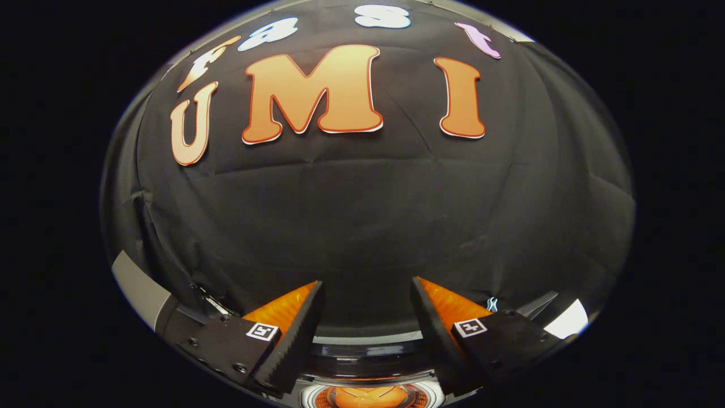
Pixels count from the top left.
[request] I want the one farther from the camera, the spot at <288, 325> or the spot at <394, 292>.
[reply] That would be the spot at <394, 292>.
[request] Straight-line distance, the spot at <460, 233> to the spot at <298, 153>?
[reply] It's about 545 mm.
[request] Relative to the camera, is the spot at <460, 233> nearer than the spot at <298, 153>?
[reply] no
[request] I want to know how far the spot at <475, 260> is from the camera.
[reply] I'd estimate 576 mm.
[request] How far back from the lens is the spot at <267, 219>?
[reply] About 472 mm.
[request] What distance separates the spot at <362, 255> from the camera?
[reply] Close to 523 mm.
[request] Calculate the distance from the spot at <394, 292> to the spot at <267, 219>.
[reply] Roughly 514 mm in a straight line.
